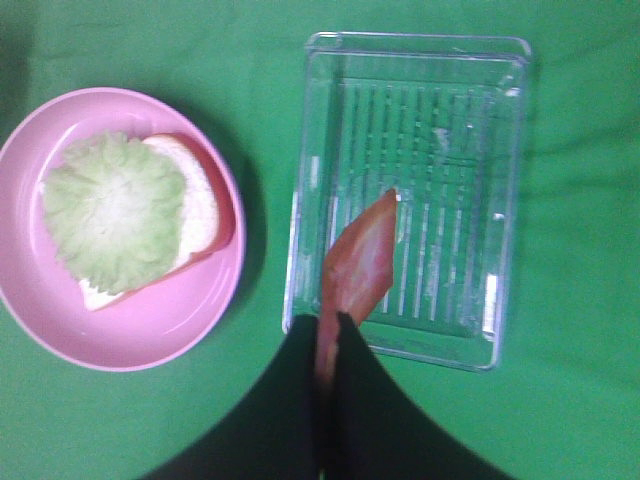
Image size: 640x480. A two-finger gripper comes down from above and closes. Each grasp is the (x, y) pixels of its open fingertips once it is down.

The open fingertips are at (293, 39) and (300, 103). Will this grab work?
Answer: No

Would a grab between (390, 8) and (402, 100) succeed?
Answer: Yes

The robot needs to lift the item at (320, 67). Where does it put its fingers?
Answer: [[403, 21], [410, 87]]

